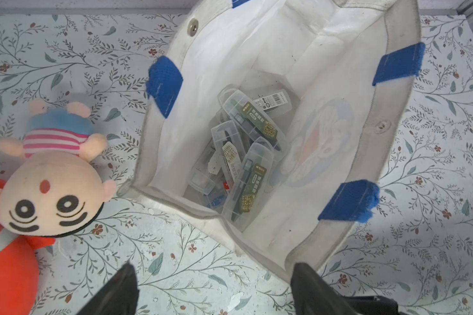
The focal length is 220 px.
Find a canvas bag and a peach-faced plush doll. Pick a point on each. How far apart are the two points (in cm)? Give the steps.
Canvas bag: pixel (301, 29), depth: about 28.3 cm
Peach-faced plush doll: pixel (54, 194), depth: about 25.7 cm
Difference across the image: about 36.3 cm
Depth difference = 28.3 - 25.7 = 2.6 cm
Total distance = sqrt(difference across the image^2 + depth difference^2) = sqrt(36.3^2 + 2.6^2) = 36.4 cm
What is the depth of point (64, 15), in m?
0.43
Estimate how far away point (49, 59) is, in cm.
40.3
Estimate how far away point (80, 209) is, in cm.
27.3
